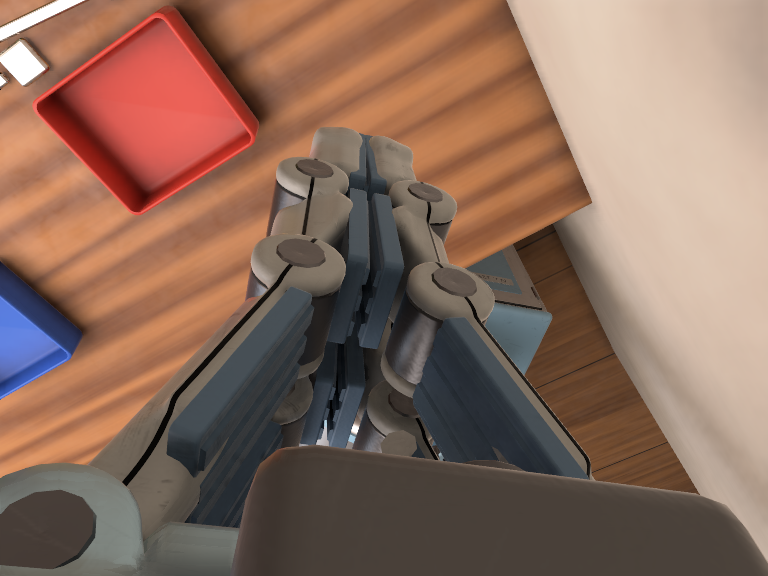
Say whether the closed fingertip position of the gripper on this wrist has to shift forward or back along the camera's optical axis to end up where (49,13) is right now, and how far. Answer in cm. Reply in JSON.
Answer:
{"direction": "forward", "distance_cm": 40.0}

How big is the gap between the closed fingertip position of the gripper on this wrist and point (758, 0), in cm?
14.3

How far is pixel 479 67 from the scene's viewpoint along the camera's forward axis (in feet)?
1.991

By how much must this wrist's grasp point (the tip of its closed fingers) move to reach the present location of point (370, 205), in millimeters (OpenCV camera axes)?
(7, -7, -27)

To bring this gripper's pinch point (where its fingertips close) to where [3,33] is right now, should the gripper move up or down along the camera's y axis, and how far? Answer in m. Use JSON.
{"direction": "up", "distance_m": 0.226}

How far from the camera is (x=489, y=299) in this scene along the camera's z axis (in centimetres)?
9.8

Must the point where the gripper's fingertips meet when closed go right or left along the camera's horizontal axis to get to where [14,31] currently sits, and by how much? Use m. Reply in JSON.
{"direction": "left", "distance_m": 0.334}

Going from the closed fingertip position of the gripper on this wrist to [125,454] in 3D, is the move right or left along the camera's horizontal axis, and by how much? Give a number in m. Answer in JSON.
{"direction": "left", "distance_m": 0.018}

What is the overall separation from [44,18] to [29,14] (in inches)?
0.51

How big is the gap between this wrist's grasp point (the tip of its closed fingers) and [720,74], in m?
0.169

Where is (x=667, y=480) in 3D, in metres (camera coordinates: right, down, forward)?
(1.079, 0.733, 2.274)

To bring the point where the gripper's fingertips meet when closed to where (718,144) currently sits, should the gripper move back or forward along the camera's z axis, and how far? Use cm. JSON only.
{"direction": "forward", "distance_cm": 10.8}

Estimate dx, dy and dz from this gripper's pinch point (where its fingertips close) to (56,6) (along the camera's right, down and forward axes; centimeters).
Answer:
(-29.0, -24.7, 39.7)

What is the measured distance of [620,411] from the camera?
6.701 feet

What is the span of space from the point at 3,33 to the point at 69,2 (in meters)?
0.072

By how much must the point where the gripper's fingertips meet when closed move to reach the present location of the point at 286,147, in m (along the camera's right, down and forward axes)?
(-0.095, -0.140, 0.491)

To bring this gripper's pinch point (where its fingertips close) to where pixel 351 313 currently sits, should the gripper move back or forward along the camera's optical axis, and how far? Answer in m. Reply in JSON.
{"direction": "back", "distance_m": 0.043}

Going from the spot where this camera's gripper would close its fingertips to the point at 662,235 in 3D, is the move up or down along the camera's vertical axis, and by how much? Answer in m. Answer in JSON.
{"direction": "up", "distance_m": 0.029}

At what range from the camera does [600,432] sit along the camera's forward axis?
2.096 m
